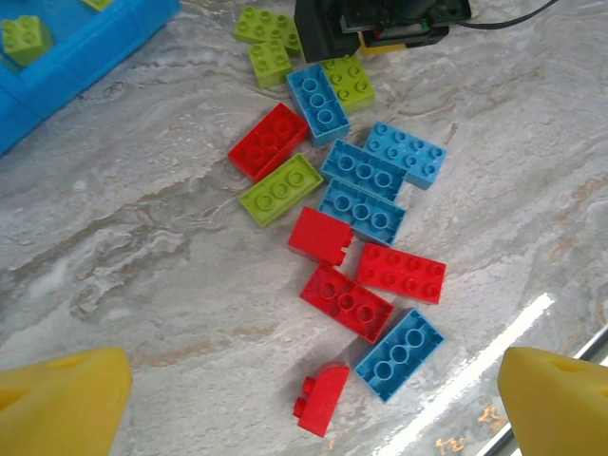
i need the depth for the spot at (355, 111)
32.9 cm

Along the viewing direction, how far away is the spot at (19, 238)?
30.5 cm

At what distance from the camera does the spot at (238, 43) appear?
34.8 cm

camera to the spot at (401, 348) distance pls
26.9 cm

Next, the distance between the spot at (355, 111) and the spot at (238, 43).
13.0 cm

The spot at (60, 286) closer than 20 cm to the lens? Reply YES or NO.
NO

